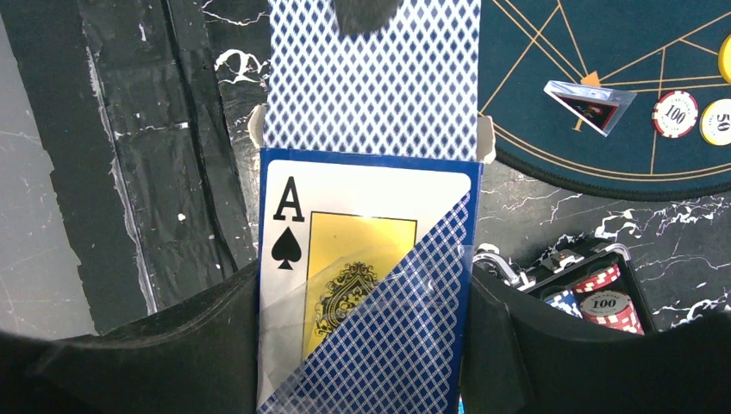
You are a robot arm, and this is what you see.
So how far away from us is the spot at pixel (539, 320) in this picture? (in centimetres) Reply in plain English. The spot at pixel (539, 320) sits 7.7 centimetres from the camera.
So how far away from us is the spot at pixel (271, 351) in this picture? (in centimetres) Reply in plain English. The spot at pixel (271, 351) sits 11.2 centimetres from the camera.
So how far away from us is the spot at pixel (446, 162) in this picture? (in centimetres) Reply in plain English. The spot at pixel (446, 162) sits 10.6 centimetres from the camera.
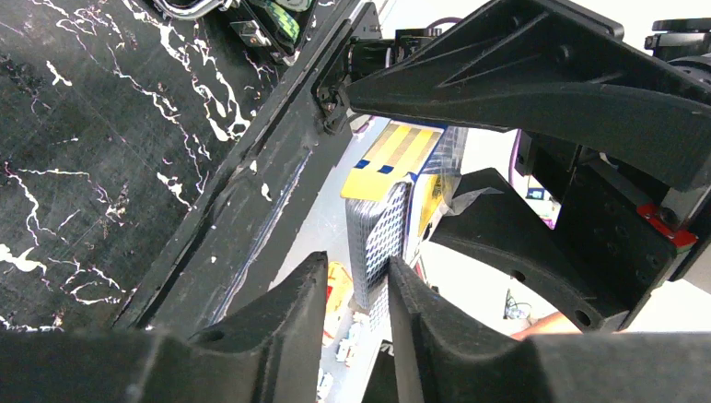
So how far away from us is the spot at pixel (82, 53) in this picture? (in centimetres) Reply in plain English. The spot at pixel (82, 53) sits 23.7 centimetres from the camera.
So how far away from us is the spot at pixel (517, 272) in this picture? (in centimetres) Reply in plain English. The spot at pixel (517, 272) sits 18.2 centimetres from the camera.
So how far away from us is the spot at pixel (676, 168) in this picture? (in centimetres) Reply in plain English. The spot at pixel (676, 168) sits 10.6 centimetres from the camera.
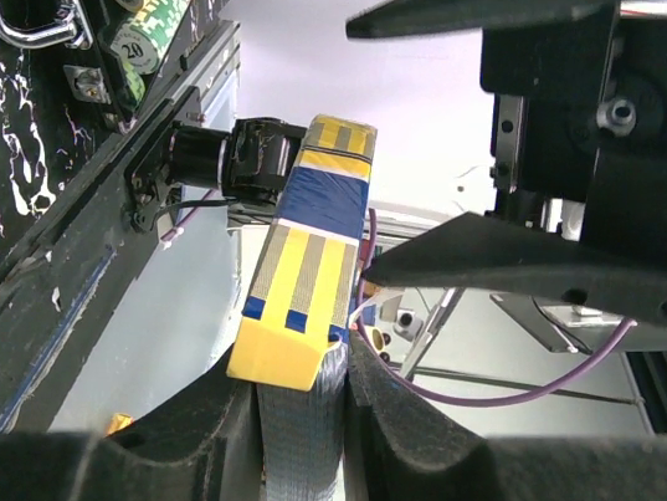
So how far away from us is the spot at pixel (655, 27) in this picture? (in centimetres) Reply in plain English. The spot at pixel (655, 27) sits 19.4 centimetres from the camera.
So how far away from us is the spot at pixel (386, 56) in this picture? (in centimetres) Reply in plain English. The spot at pixel (386, 56) sits 77.2 centimetres from the camera.
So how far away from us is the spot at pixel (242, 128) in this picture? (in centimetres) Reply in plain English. The spot at pixel (242, 128) sits 53.1 centimetres from the camera.
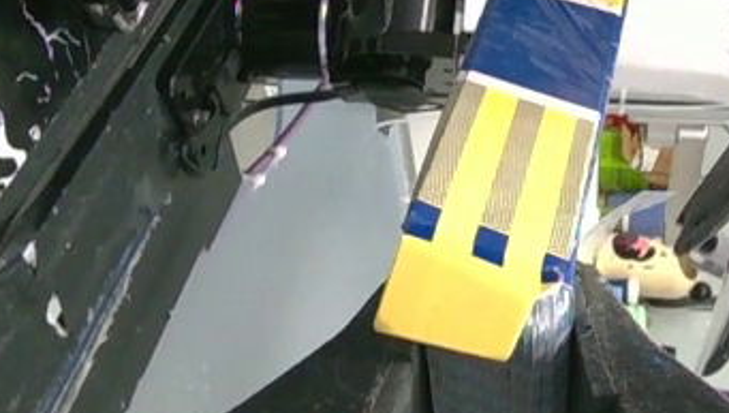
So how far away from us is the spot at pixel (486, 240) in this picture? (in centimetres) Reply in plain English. The spot at pixel (486, 240) sits 10.5 centimetres from the camera.
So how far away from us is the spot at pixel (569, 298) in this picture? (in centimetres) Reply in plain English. The spot at pixel (569, 298) sits 10.5 centimetres from the camera.
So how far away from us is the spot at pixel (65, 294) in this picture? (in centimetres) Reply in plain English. The spot at pixel (65, 294) sits 43.9 centimetres from the camera.
